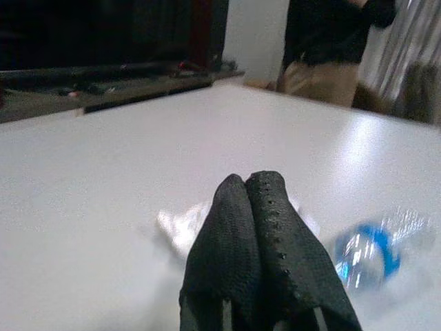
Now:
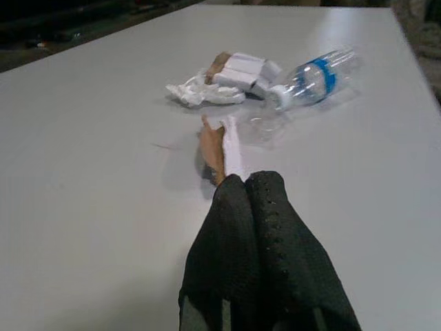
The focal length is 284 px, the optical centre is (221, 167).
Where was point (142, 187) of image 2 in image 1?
out of view
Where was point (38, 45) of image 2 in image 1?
[69, 94]
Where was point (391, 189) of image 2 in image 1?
out of view
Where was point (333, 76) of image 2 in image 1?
[398, 259]
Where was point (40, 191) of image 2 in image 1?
out of view
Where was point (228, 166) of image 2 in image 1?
out of view
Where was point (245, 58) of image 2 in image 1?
hidden
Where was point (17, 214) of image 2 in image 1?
out of view
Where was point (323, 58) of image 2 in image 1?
[384, 226]
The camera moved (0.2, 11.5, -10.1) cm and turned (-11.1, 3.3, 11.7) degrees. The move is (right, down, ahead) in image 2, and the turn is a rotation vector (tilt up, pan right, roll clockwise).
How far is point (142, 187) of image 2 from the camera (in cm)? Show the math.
Same point in image 1: out of view, so can't triangulate
Depth ≈ 24.9 cm
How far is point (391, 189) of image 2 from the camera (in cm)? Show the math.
Same point in image 1: out of view, so can't triangulate
Depth ≈ 23.6 cm
